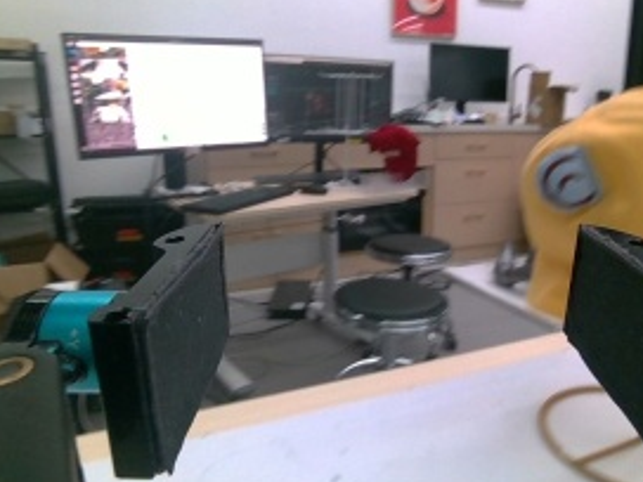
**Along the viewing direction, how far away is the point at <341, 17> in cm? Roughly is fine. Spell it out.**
Three hundred twenty-three centimetres

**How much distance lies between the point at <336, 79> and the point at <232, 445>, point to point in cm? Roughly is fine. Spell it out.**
One hundred sixty-three centimetres

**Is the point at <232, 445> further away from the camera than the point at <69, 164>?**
No

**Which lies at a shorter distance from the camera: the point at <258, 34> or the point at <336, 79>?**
The point at <336, 79>

